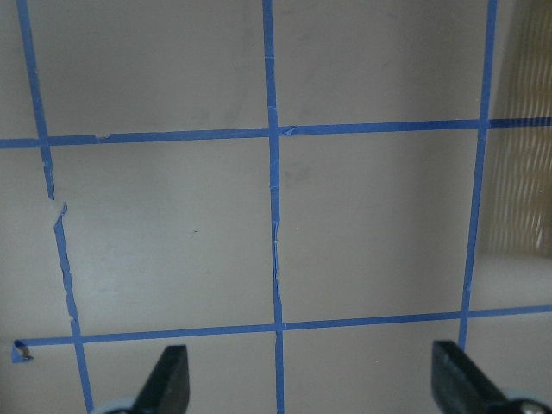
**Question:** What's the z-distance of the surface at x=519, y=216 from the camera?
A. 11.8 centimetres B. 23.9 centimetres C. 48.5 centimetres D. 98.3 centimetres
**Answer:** C.

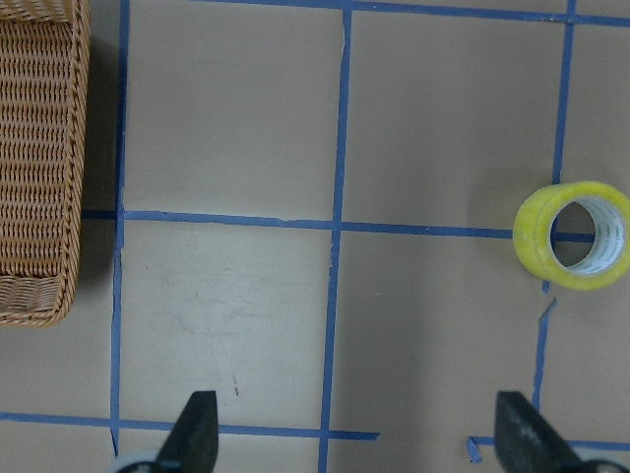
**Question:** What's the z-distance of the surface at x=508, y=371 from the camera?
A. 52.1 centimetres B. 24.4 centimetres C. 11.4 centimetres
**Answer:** A.

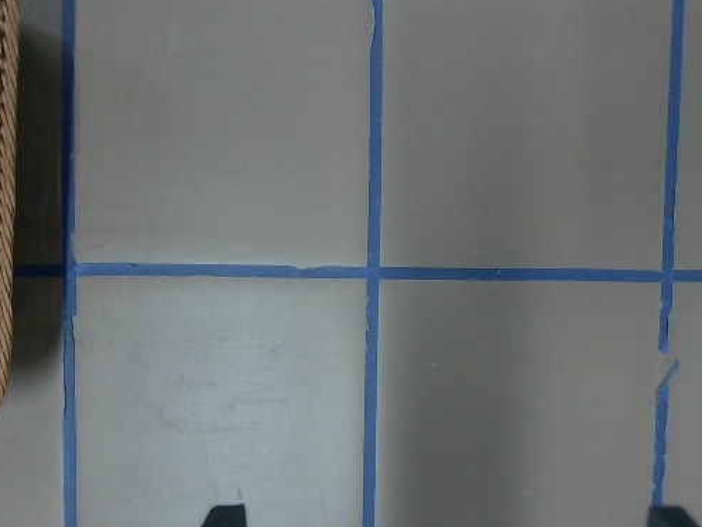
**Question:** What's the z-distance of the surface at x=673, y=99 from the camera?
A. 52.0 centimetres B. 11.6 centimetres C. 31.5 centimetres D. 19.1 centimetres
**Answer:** A.

